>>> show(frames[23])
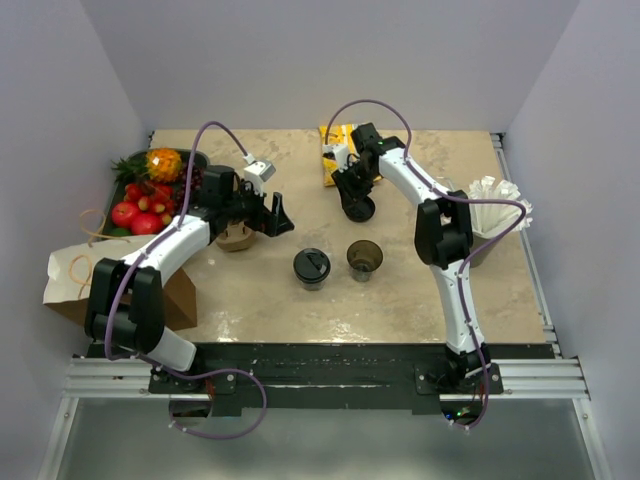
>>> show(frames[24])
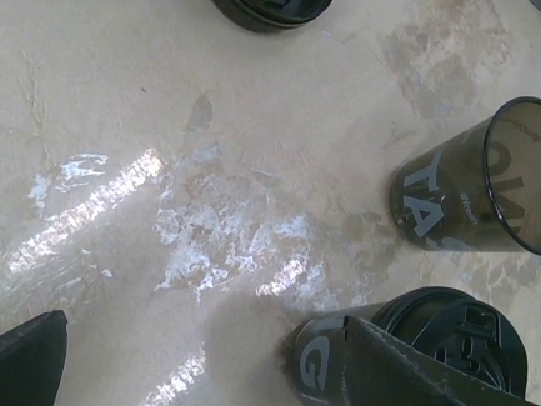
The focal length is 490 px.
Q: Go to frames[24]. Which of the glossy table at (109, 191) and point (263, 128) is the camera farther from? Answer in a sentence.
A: Between point (263, 128) and the glossy table at (109, 191), the one that lies farther from the camera is point (263, 128).
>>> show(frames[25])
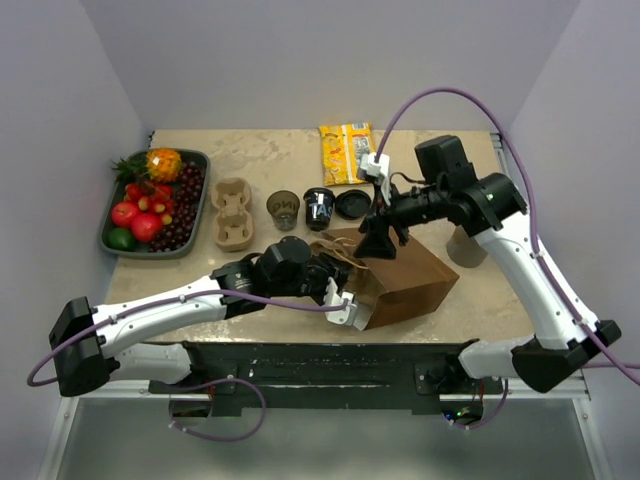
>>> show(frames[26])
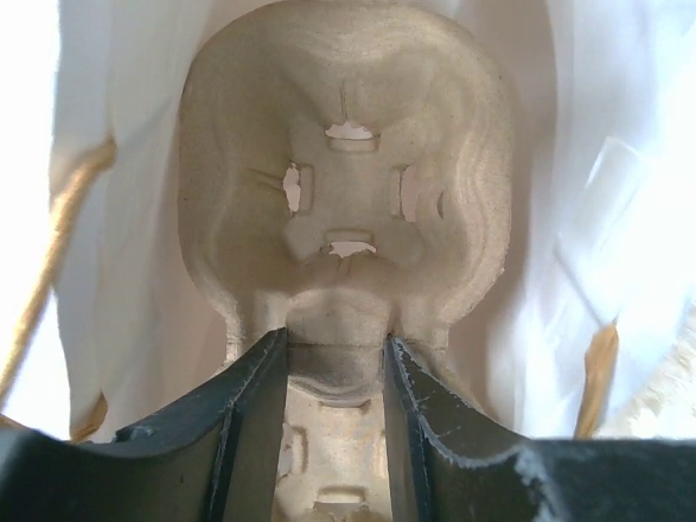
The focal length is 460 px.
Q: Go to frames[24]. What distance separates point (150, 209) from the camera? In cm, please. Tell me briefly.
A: The depth of point (150, 209) is 26.9 centimetres.
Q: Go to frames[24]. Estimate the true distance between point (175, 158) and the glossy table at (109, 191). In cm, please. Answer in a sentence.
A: Point (175, 158) and the glossy table at (109, 191) sit about 4.4 centimetres from each other.
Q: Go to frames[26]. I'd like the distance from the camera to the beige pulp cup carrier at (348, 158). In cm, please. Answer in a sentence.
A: Judging by eye, the beige pulp cup carrier at (348, 158) is 16.0 centimetres from the camera.
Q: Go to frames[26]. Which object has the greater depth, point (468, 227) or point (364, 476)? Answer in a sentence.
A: Of point (468, 227) and point (364, 476), the camera is farther from point (364, 476).
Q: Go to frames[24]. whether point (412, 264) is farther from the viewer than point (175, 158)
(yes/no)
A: yes
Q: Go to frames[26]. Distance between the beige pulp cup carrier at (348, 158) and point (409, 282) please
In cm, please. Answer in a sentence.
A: The direct distance between the beige pulp cup carrier at (348, 158) and point (409, 282) works out to 4.8 centimetres.
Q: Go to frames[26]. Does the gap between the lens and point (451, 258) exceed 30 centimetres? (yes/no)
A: no
